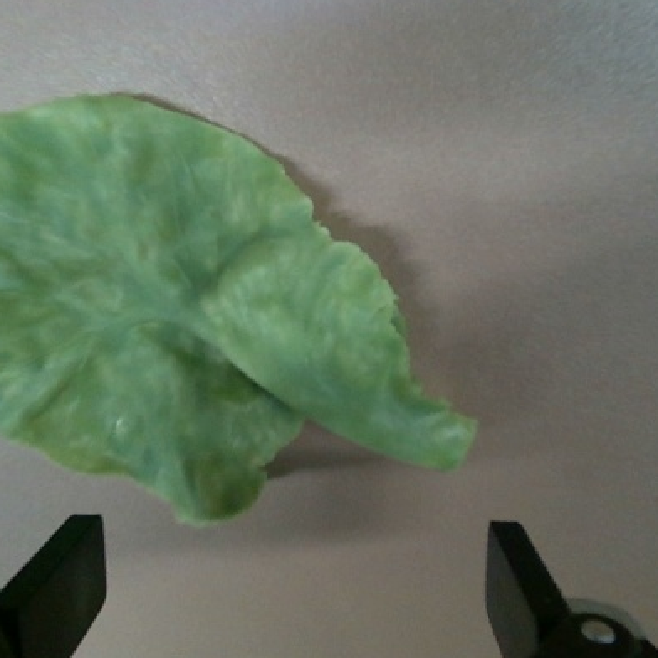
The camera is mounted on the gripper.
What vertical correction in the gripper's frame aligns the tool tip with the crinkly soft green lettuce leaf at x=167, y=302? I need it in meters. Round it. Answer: 0.06 m up
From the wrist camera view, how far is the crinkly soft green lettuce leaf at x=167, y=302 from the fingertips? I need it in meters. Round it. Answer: 0.07 m
